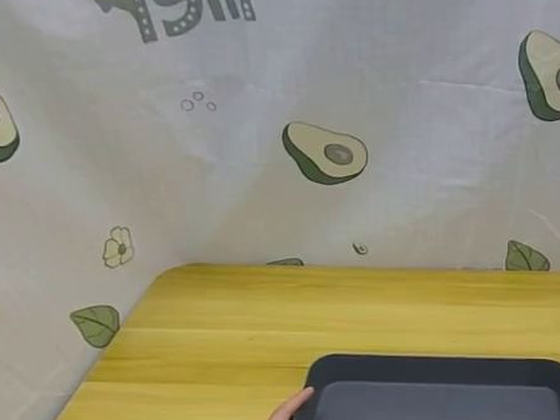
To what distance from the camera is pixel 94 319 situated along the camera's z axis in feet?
2.36

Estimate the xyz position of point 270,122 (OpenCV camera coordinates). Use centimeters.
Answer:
(-0.6, -10.3, 68.3)

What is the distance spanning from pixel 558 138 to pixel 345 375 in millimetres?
371

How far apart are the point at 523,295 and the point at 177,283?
0.44 metres

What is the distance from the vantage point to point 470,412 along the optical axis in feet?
1.76

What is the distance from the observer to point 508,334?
0.61 meters

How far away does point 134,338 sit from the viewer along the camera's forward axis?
72.9 centimetres

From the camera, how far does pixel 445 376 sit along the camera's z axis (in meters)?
0.58

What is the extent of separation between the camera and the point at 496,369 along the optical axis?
571mm

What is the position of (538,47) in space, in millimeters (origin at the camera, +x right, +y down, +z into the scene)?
(252, -184, 568)

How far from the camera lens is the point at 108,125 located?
67.3cm

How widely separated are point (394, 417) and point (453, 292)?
213 mm

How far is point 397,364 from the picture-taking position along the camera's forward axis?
1.969 ft

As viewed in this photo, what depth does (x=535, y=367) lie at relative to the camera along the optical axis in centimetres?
56.8

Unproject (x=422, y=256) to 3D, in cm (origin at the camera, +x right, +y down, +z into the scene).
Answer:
(18.1, 6.5, 75.7)
